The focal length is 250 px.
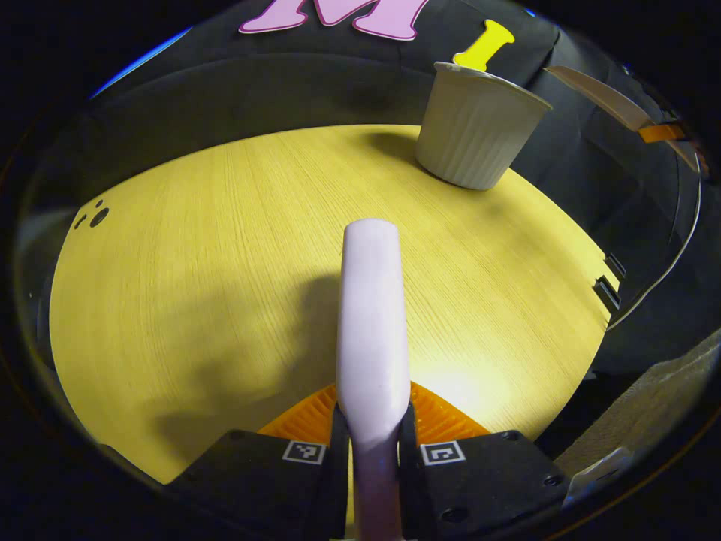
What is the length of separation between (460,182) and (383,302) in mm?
358

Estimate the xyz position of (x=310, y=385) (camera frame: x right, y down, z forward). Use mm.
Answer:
(-42, 107, 174)

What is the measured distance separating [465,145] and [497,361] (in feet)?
1.139

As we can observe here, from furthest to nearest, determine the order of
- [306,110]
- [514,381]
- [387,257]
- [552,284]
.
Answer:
[306,110] > [552,284] > [514,381] > [387,257]

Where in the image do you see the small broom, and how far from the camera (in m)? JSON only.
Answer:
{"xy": [372, 316], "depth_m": 0.119}

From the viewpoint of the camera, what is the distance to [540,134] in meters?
0.505

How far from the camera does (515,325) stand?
0.772 feet

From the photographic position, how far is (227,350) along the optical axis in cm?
17.7

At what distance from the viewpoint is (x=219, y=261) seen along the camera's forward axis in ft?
0.739

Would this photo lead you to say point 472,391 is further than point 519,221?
No

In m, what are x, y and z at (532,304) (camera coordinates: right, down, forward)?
(0.229, 0.051, 0.257)

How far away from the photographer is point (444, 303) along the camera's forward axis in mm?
239

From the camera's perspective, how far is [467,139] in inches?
11.54

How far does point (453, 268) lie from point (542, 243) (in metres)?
0.236

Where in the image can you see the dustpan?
(600,97)

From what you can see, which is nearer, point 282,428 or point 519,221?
point 282,428

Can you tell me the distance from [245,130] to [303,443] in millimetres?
557

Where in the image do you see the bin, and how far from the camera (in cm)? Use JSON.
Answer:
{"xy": [475, 127], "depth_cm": 26.7}

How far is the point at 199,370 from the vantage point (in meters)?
0.159

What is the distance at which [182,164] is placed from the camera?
32.7cm

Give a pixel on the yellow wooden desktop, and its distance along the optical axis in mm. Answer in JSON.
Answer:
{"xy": [205, 263], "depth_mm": 221}
